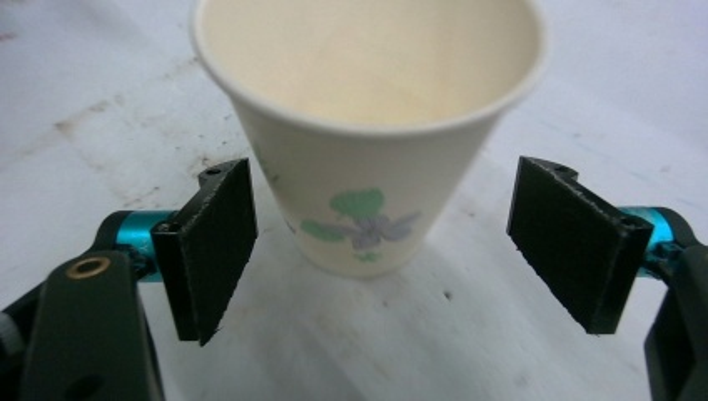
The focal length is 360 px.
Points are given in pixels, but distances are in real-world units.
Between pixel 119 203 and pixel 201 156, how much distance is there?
0.036 metres

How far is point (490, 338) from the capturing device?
0.115m

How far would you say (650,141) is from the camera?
16.9 cm

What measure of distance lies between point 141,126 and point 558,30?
0.240 metres

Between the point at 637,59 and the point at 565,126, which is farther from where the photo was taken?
the point at 637,59

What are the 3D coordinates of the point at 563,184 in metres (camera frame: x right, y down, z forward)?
(0.048, -0.004, 0.083)

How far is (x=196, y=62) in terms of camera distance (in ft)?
0.632

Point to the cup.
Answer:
(368, 126)

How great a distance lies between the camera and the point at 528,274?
0.128 metres

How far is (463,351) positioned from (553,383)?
0.090 ft

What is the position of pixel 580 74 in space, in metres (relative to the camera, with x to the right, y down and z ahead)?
(0.123, -0.069, 0.197)

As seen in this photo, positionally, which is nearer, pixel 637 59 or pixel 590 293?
pixel 590 293

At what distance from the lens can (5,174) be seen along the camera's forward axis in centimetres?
14.7

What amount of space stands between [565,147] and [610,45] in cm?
10.1

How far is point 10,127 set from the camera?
162 millimetres

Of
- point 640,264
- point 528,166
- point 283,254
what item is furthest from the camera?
point 283,254

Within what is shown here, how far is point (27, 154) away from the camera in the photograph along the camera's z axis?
153 mm

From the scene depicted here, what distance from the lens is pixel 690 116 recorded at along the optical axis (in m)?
0.180
